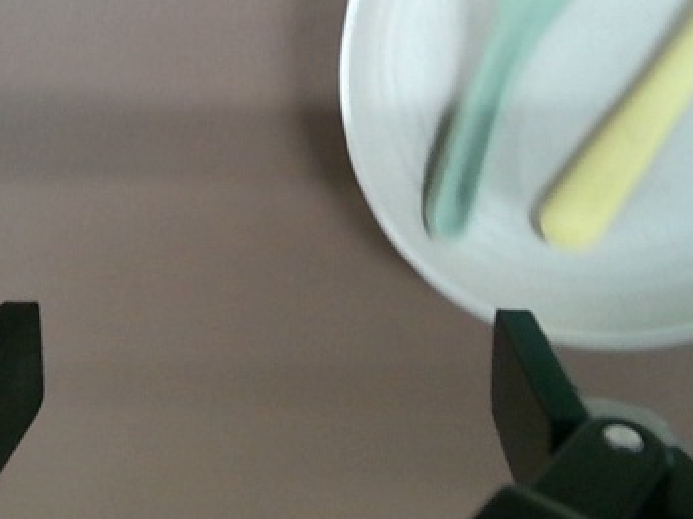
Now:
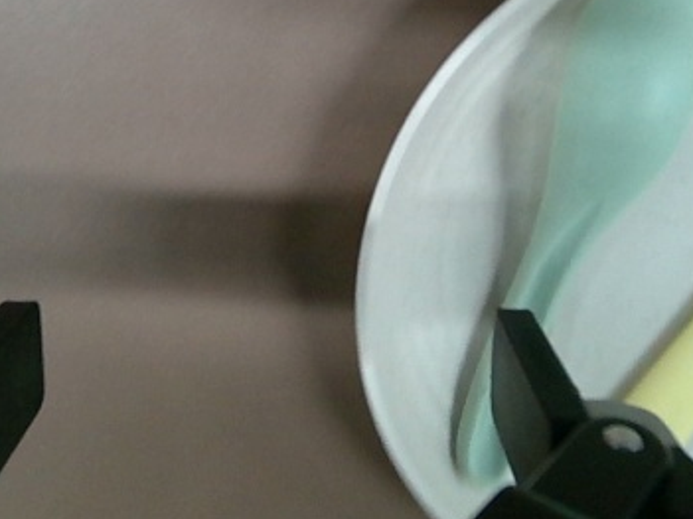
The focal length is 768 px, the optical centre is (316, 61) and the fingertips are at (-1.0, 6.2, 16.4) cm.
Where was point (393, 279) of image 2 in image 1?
[371, 72]
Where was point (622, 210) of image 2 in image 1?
[562, 11]
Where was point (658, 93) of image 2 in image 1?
out of view
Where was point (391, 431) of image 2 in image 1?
[379, 205]
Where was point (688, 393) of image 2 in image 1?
[619, 166]
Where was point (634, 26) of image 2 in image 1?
out of view
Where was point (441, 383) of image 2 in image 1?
[414, 161]
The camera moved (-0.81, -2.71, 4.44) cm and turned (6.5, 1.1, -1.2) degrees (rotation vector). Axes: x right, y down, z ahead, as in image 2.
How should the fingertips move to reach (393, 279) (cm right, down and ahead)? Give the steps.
Match in image 1: (371, 72)
Lens distortion: small
Without the rotation = (371, 72) rotated by (-6.5, -1.1, 1.2) degrees = (355, 161)
Shift in y = 161 - 279 = -118 px
Pixels from centre = 161 - 61 = 100 px
Depth = (focal length · move down - pixels from centre · move ahead) / shift = (768 · (-2.71) - 100 · 4.44) / (-118) = (-2081.28 - 444) / (-118) = -2525.28 / (-118) = 21.4 cm
Right of the camera = (x - centre x) · depth / focal length = (393 - 316) · 21.4 / 768 = 2.1 cm
Down from the camera = (y - centre y) · depth / focal length = (279 - 61) · 21.4 / 768 = 6.1 cm
From the fingertips = (right, down, depth) - fingertips = (2.1, 6.1, 21.4) - (-1.0, 6.2, 16.4) = (3.1, -0.1, 5.0) cm
Would the fingertips close on that exact spot? no
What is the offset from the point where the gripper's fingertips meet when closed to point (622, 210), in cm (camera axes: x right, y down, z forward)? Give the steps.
Match in image 1: (562, 11)
Lens distortion: small
Without the rotation = (562, 11) rotated by (-6.5, -1.1, 1.2) degrees = (546, 103)
Shift in y = 103 - 210 = -107 px
Pixels from centre = 103 - 61 = 42 px
Depth = (focal length · move down - pixels from centre · move ahead) / shift = (768 · (-2.71) - 42 · 4.44) / (-107) = (-2081.28 - 186.48) / (-107) = -2267.76 / (-107) = 21.2 cm
Right of the camera = (x - centre x) · depth / focal length = (622 - 316) · 21.2 / 768 = 8.4 cm
Down from the camera = (y - centre y) · depth / focal length = (210 - 61) · 21.2 / 768 = 4.1 cm
From the fingertips = (right, down, depth) - fingertips = (8.4, 4.1, 21.2) - (-1.0, 6.2, 16.4) = (9.4, -2.1, 4.8) cm
Would the fingertips close on that exact spot? no
